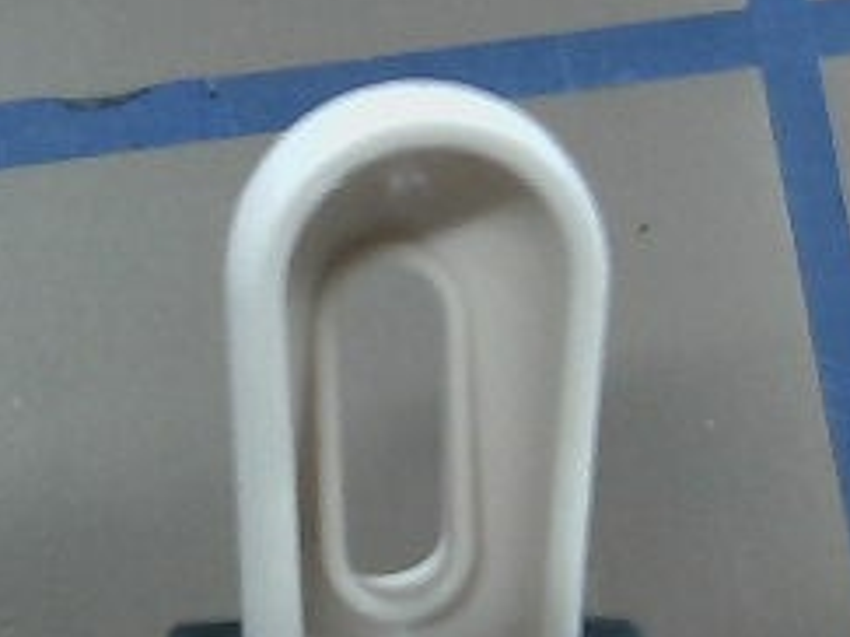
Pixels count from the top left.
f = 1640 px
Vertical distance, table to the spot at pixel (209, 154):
0.0 centimeters
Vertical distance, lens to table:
25.2 centimeters
